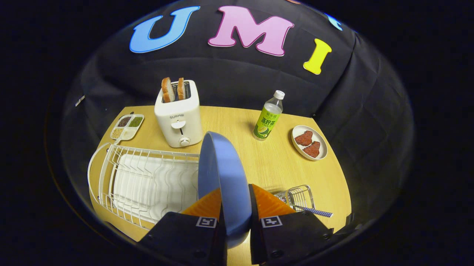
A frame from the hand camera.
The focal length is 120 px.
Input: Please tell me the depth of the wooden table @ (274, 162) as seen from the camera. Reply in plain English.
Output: Roughly 381 millimeters from the viewpoint.
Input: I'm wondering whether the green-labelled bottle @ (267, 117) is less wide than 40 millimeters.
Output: No.
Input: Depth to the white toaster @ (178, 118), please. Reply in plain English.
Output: 251 millimeters.
